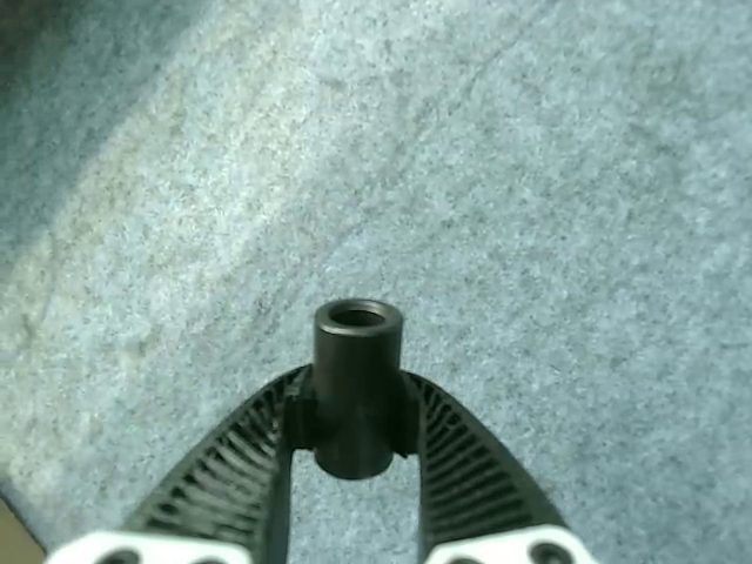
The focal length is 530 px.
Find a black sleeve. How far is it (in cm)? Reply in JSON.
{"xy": [358, 341], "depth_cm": 10.5}
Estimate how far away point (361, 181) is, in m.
0.194
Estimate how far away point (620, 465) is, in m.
0.148
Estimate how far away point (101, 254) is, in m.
0.228
